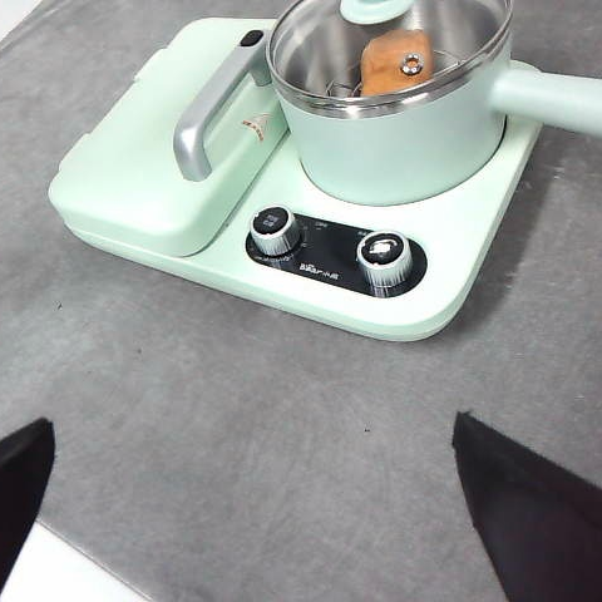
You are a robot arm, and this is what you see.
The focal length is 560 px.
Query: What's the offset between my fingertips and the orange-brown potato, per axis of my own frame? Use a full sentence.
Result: Your fingertips get to the orange-brown potato if you move the hand 8.1 centimeters to the right, 7.4 centimeters up and 27.5 centimeters forward.
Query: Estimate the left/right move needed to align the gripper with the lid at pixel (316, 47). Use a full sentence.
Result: Compared with the fingertips, the lid at pixel (316, 47) sits off to the side by 4.3 centimeters to the right.
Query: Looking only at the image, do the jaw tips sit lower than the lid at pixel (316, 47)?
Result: Yes.
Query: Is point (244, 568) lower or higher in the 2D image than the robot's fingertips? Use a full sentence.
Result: In the 2D image, point (244, 568) appears lower than the robot's fingertips.
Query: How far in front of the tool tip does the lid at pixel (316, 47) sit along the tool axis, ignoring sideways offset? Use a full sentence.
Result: The approach-axis offset between the TCP and the lid at pixel (316, 47) is 32.0 centimeters.
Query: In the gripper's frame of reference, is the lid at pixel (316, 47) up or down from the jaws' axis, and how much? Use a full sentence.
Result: In the gripper frame, the vertical correction needed to align with the lid at pixel (316, 47) is 9.2 centimeters up.
